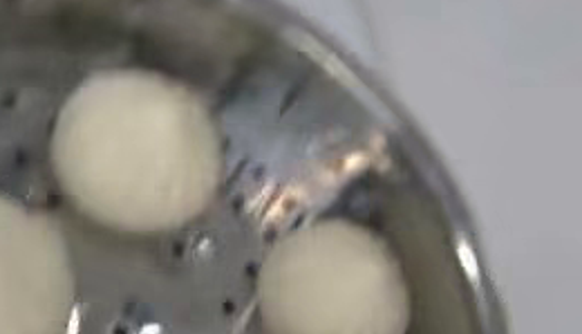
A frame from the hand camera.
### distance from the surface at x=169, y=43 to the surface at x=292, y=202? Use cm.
9.9 cm

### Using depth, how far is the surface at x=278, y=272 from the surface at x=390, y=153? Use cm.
7.7 cm

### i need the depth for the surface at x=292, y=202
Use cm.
37.3 cm

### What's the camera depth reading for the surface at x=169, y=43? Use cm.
36.9 cm

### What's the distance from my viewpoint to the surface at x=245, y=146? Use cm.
39.0 cm

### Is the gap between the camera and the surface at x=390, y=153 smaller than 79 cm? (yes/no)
yes

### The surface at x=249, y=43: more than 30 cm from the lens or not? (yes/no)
yes

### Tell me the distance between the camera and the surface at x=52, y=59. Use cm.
36.0 cm

